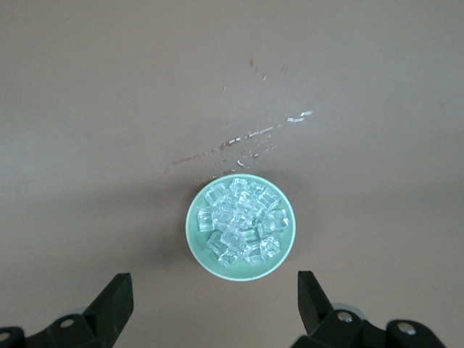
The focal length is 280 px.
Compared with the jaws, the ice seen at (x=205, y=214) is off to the left.
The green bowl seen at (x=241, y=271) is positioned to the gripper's right.
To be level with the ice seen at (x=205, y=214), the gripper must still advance 18.8 cm.
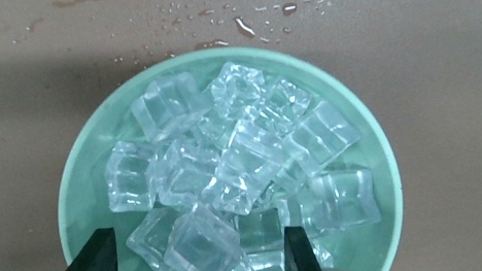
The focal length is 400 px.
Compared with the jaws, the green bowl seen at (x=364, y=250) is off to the right.
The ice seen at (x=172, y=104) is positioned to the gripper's left.
